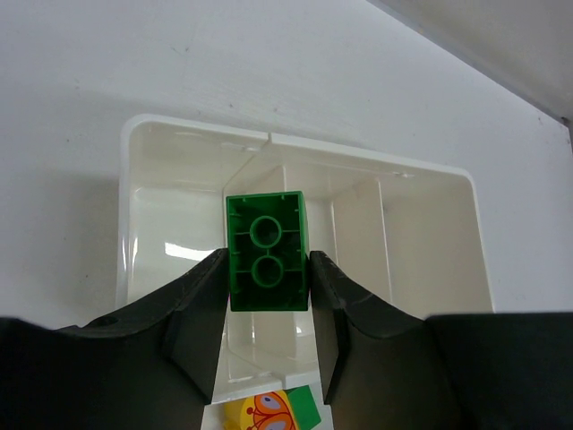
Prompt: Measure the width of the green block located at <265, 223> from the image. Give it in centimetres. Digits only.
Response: 3.0

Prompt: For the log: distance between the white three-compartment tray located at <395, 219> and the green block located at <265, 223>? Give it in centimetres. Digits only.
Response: 24.9

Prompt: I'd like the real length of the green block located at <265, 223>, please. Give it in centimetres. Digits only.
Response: 4.7

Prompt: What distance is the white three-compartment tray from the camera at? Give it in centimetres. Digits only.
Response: 36.2

